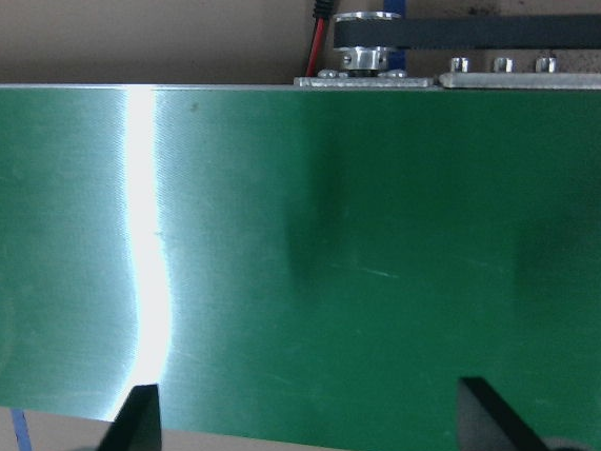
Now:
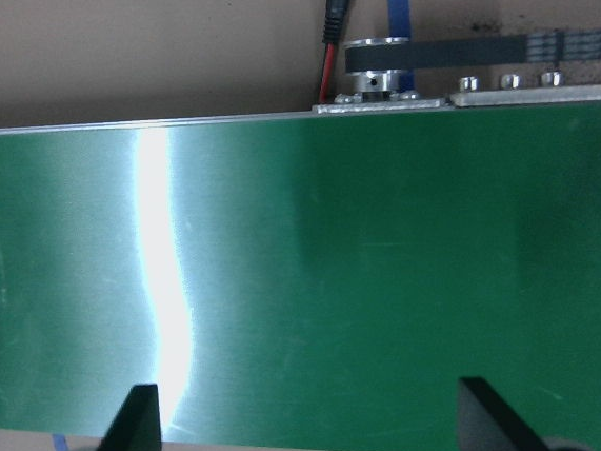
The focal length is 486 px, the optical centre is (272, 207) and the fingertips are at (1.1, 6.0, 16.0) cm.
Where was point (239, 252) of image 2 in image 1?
[225, 237]
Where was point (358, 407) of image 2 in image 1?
[346, 405]
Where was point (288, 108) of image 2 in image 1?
[273, 81]
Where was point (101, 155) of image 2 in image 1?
[90, 118]
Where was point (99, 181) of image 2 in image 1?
[88, 147]
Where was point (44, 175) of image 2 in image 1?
[30, 138]
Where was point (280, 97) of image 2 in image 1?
[265, 71]
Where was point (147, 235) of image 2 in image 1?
[135, 211]
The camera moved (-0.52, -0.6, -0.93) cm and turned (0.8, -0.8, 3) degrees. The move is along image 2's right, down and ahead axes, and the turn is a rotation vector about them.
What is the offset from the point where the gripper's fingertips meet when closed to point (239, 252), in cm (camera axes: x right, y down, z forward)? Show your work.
Same point in image 1: (225, 237)
Lens distortion: small
With the camera's turn undone = (225, 237) rotated by (-0.8, 0.8, -3) degrees = (234, 246)
Disparity in y = 246 - 252 = -6 px, too small to triangulate
Estimated depth ≈ 20.5 cm
Right of the camera = (x - centre x) × depth / focal length = (239 - 272) × 20.5 / 486 = -1.4 cm
Down from the camera = (y - centre y) × depth / focal length = (252 - 207) × 20.5 / 486 = 1.9 cm
From the fingertips = (right, down, depth) - fingertips = (-1.4, 1.9, 20.5) - (1.1, 6.0, 16.0) = (-2.5, -4.1, 4.5) cm
Is that point where the fingertips would close? no
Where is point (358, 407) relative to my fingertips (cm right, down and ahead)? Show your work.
Same point in image 1: (346, 405)
Lens distortion: small
With the camera's turn undone = (346, 405) rotated by (-0.8, 0.8, -3) degrees = (364, 409)
Disparity in x = 364 - 358 = 6 px, too small to triangulate
Estimated depth ≈ 21.1 cm
Right of the camera = (x - centre x) × depth / focal length = (358 - 272) × 21.1 / 486 = 3.7 cm
Down from the camera = (y - centre y) × depth / focal length = (407 - 207) × 21.1 / 486 = 8.7 cm
From the fingertips = (right, down, depth) - fingertips = (3.7, 8.7, 21.1) - (1.1, 6.0, 16.0) = (2.6, 2.7, 5.1) cm
Is that point where the fingertips would close? no
